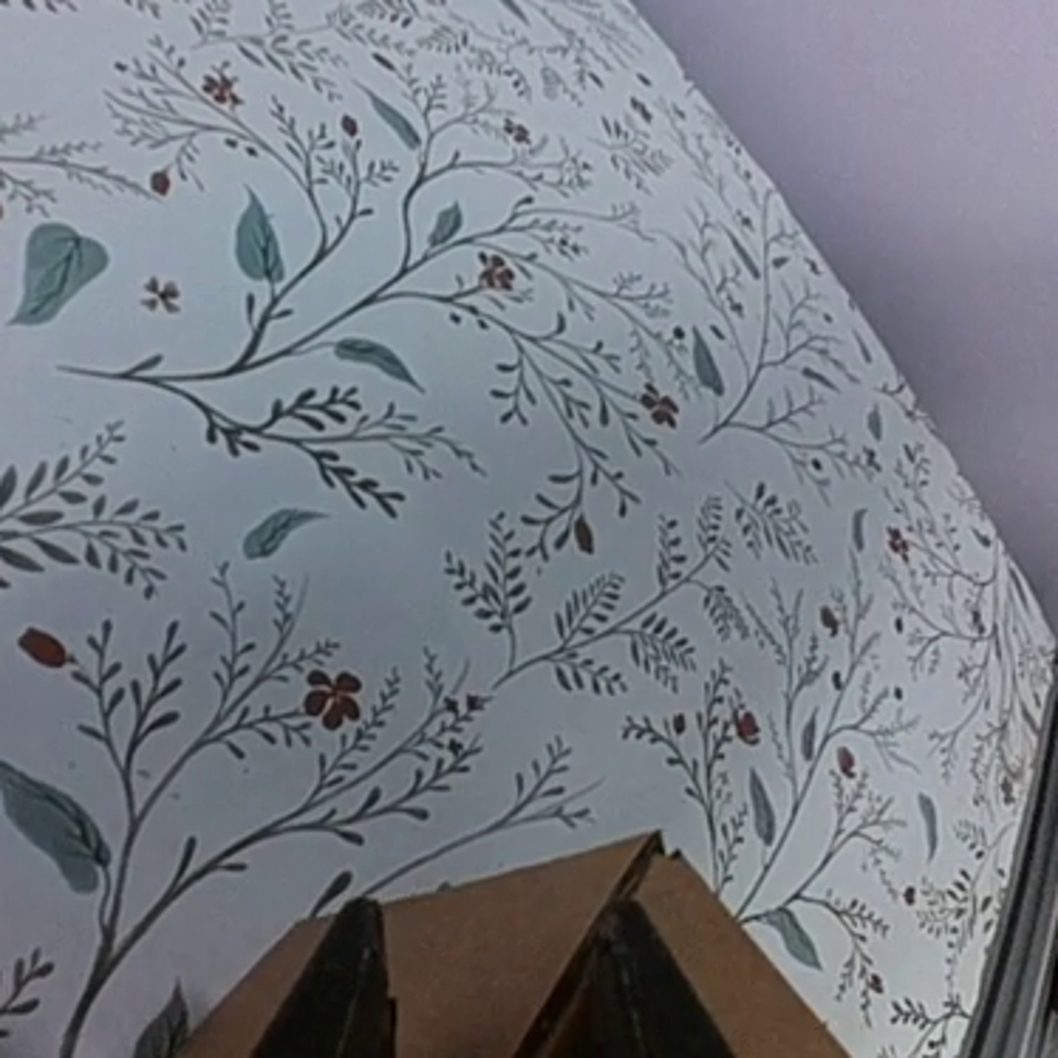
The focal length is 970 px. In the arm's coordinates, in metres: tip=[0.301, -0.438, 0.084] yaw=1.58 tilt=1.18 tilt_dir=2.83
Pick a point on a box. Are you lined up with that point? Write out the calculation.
Box: pixel (493, 951)
Where the gripper would land if lowered vertically: (405, 958)
Offset right in the picture ≈ 0.006 m
Offset up in the picture ≈ 0.001 m
Picture right, in the arm's axes = (cos(yaw), sin(yaw)) = (cos(1.58), sin(1.58)) = (-0.009, 1.000)
Picture up, in the arm's axes = (-sin(yaw), cos(yaw)) = (-1.000, -0.009)
Move = offset right × picture right + offset up × picture up = 0.006 × (-0.009, 1.000) + 0.001 × (-1.000, -0.009) = (-0.001, 0.006) m
Goal = tip + move = (0.301, -0.438) + (-0.001, 0.006) = (0.300, -0.432) m
Length of the move = √((-0.001)² + 0.006²) = 0.006 m
Lined up (within 0.02 m)? 0.006 < 0.02, so yes
